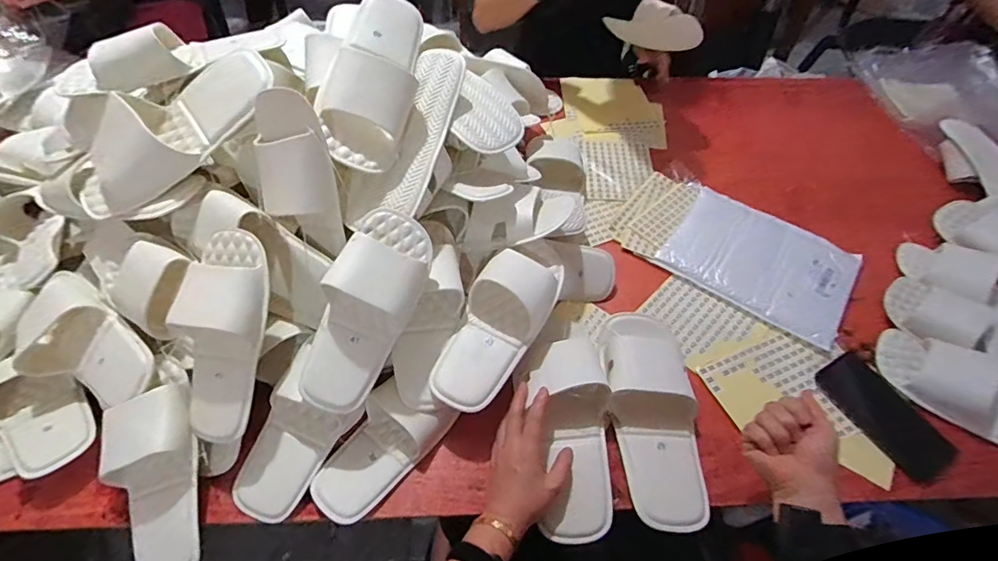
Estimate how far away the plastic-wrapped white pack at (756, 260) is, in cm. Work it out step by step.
Edge pixels: (680, 223), (847, 304)
Actual size across the view: about 30.2 cm
Size in the image = sqrt((847 - 680)^2 + (304 - 223)^2) = 186 px
Focal length: about 480 px
Depth = focal length * actual size / size in the image = 480 * 30.2 / 186 = 77.9 cm
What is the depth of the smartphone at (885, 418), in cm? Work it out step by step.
Edge pixels: (829, 362), (943, 473)
Actual size across the view: about 21.0 cm
Size in the image = sqrt((943 - 829)^2 + (473 - 362)^2) = 159 px
Depth = focal length * actual size / size in the image = 480 * 21.0 / 159 = 63.4 cm
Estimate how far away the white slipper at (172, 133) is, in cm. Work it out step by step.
Edge pixels: (83, 201), (271, 68)
Actual size across the view: about 27.3 cm
Size in the image = sqrt((271 - 83)^2 + (201 - 68)^2) = 230 px
Depth = focal length * actual size / size in the image = 480 * 27.3 / 230 = 57.0 cm
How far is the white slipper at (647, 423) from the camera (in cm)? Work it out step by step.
Edge pixels: (630, 314), (684, 533)
Actual size across the view: about 28.7 cm
Size in the image = sqrt((684 - 630)^2 + (533 - 314)^2) = 226 px
Depth = focal length * actual size / size in the image = 480 * 28.7 / 226 = 61.0 cm
